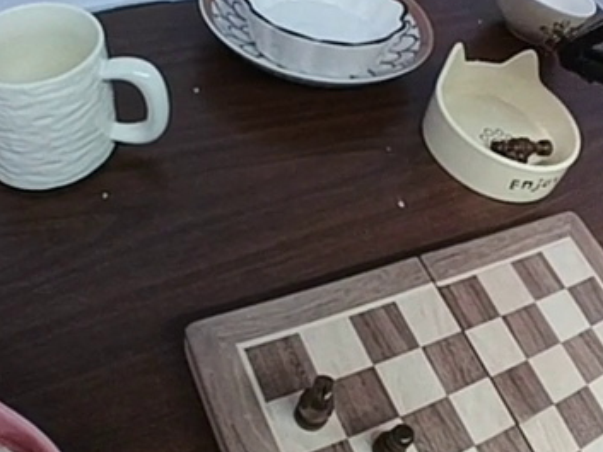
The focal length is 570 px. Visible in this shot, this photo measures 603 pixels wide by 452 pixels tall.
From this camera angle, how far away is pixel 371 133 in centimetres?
43.8

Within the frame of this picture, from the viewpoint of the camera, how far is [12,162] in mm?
326

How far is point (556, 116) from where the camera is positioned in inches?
17.78

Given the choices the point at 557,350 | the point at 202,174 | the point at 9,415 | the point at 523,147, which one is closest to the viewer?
the point at 9,415

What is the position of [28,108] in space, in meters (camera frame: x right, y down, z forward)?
(-0.156, -0.065, 0.297)

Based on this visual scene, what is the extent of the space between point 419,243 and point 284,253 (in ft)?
0.304

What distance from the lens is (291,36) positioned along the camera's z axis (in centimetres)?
40.7

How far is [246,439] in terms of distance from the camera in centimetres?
25.7

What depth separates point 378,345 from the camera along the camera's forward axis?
0.977ft

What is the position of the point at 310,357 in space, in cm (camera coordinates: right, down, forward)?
(0.4, 6.7, 28.8)

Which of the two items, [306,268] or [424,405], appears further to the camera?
[306,268]

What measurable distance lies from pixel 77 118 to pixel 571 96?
46.3 centimetres

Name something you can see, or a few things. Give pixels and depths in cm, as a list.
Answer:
- worktop [178, 215]: 35.9 cm

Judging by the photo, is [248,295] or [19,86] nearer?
[19,86]

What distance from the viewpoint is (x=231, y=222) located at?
0.363 meters

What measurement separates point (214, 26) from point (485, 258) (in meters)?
0.267

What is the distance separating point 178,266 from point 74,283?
63 millimetres

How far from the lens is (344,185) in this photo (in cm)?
40.0
